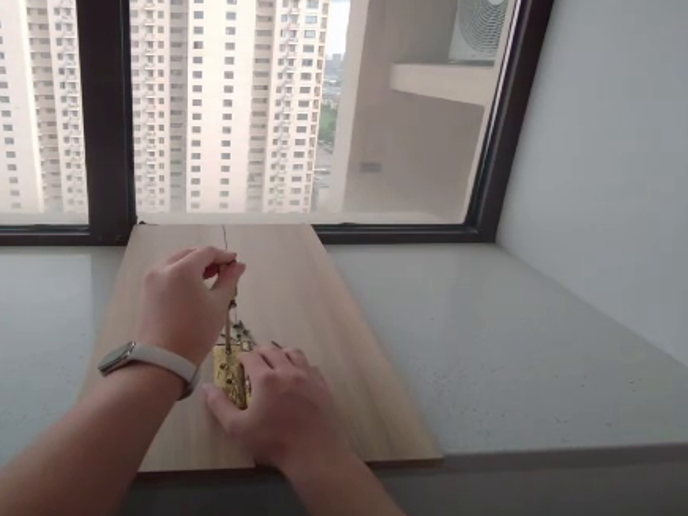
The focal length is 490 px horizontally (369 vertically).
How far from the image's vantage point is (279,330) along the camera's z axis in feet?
2.170

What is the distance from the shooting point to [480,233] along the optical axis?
3.621 ft

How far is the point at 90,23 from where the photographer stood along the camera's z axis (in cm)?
61.8

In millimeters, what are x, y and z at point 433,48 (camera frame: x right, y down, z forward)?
(327, -943, 1630)

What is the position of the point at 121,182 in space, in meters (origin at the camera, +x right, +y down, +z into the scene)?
(-0.383, -0.164, 0.801)

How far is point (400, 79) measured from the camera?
1711 millimetres

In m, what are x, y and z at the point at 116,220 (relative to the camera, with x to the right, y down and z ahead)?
(-0.403, -0.077, 0.839)

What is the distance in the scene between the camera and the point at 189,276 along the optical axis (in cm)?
42.4

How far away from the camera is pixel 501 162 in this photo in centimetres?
99.9

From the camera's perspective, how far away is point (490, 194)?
1038mm

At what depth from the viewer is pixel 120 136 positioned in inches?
29.75

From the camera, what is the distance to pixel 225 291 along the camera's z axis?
1.506 ft
